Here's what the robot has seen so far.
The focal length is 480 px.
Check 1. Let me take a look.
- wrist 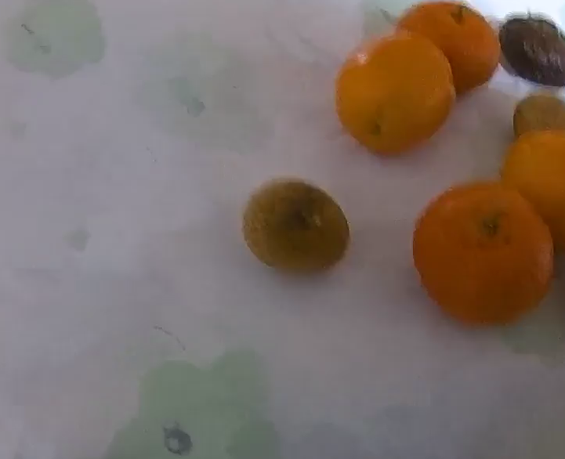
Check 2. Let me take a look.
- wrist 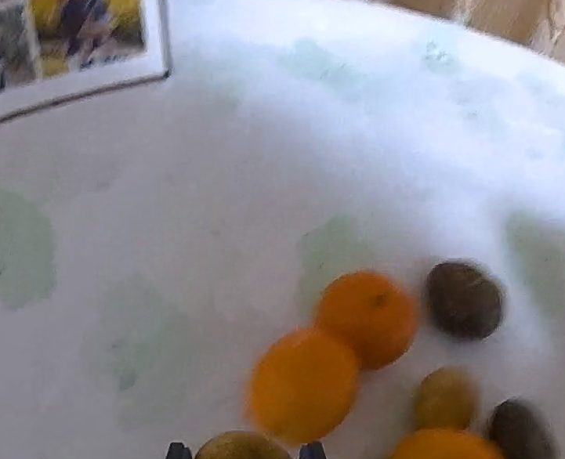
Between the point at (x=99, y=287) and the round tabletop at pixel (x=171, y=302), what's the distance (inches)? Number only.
1.3
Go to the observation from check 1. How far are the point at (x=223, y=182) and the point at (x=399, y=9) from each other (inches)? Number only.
4.9
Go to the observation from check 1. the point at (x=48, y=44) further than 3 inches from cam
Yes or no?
Yes
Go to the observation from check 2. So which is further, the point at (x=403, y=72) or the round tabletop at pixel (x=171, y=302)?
point at (x=403, y=72)
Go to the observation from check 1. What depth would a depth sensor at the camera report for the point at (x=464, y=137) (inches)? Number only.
6.4
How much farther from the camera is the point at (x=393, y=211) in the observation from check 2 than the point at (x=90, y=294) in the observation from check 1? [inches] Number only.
5.0
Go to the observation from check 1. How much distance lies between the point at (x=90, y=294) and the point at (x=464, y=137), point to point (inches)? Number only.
5.3
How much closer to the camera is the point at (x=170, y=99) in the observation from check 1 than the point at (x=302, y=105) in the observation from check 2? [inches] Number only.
5.3
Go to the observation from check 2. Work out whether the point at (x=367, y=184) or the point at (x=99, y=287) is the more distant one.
point at (x=367, y=184)
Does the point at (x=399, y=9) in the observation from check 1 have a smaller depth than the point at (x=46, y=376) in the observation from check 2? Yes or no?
No
